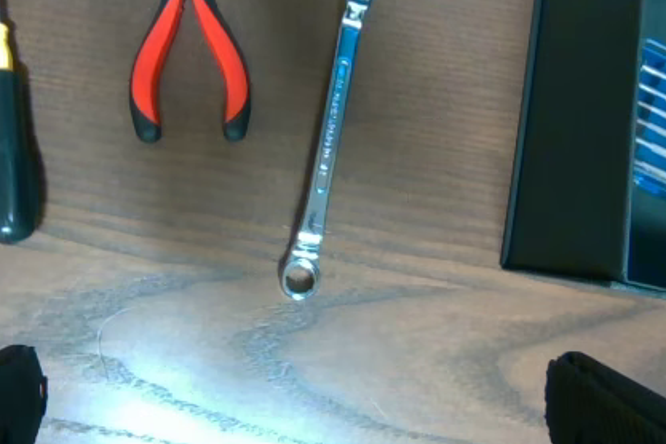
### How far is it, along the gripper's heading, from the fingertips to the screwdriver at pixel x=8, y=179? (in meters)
Still 0.128 meters.

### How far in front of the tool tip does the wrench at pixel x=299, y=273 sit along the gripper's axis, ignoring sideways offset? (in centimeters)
13.6 centimeters in the pointing direction.

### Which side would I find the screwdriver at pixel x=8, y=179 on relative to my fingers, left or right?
Going by the photo, left.

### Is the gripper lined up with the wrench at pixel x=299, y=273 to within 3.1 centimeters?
Nope

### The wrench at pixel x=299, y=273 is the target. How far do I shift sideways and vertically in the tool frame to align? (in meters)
It's 0.001 meters to the right and 0.072 meters down in the gripper's frame.

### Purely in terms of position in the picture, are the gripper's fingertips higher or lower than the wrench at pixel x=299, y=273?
In the picture, the gripper's fingertips appear lower than the wrench at pixel x=299, y=273.

